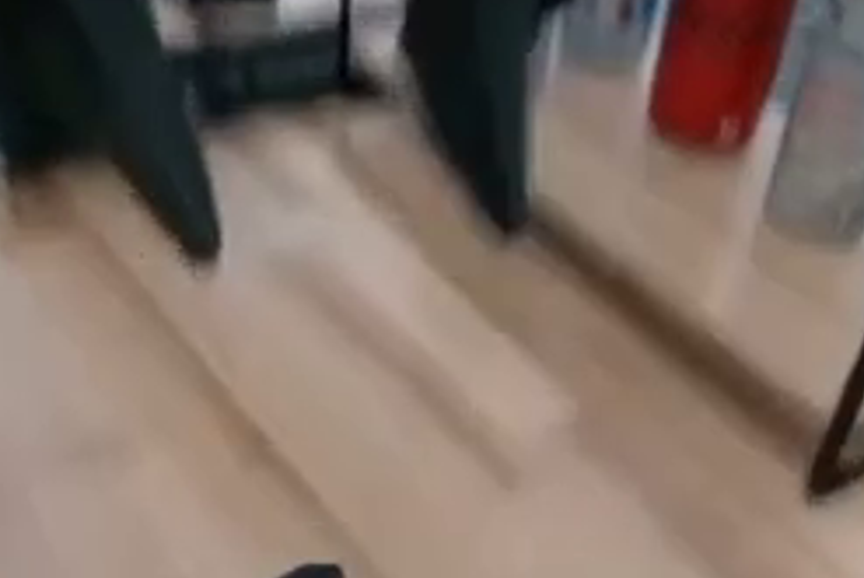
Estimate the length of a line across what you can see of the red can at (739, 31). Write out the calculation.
Actual size ≈ 5.9 cm
Endpoints: (671, 16), (780, 41)
Size in the image = √((780 − 671)² + (41 − 16)²) = 112 px
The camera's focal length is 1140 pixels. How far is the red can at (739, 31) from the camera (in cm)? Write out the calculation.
Depth = focal length × actual size ÷ size in the image = 1140 × 5.9 ÷ 112 = 60.1 cm
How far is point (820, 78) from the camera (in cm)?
54.7
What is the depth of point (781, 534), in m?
0.50
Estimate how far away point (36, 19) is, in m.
0.22
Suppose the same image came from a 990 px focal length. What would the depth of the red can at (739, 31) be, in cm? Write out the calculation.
Depth = focal length × actual size ÷ size in the image = 990 × 5.9 ÷ 112 = 52.2 cm
